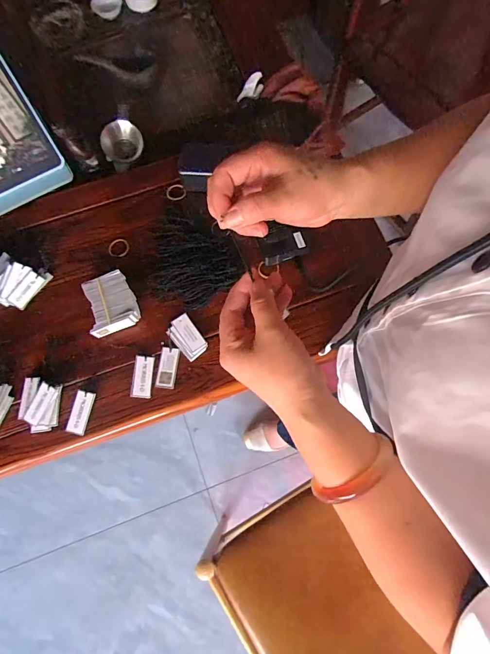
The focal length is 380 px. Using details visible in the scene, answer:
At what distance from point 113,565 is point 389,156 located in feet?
4.646

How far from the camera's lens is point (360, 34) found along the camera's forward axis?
3.900 feet

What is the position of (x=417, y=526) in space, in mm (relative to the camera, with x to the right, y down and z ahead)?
(118, 137, 258)

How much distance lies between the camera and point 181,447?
4.140ft

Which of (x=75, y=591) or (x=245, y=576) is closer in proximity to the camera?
(x=245, y=576)

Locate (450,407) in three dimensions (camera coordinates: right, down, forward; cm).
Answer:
(10.0, 3.9, 18.3)

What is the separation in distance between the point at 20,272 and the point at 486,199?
1.982ft

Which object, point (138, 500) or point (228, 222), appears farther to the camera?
point (138, 500)

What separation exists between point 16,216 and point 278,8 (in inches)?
40.91

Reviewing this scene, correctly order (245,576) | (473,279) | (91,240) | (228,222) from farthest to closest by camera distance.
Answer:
(245,576) > (91,240) > (228,222) > (473,279)

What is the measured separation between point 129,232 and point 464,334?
542 mm

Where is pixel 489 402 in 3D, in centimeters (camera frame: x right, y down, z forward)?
(10.8, 3.3, 16.5)

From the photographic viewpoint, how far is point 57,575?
1234 millimetres

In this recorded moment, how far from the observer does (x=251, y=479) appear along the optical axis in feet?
3.900

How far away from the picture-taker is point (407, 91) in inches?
52.11

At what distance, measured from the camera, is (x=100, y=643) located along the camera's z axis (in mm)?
1182

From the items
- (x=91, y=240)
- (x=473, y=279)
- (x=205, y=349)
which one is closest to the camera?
(x=473, y=279)

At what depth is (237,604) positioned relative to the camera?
70.6 cm

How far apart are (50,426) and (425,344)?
50.8 centimetres

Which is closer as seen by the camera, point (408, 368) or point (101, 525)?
point (408, 368)

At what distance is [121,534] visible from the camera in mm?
1259

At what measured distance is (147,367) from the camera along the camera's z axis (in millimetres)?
538

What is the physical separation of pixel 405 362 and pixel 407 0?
4.633ft
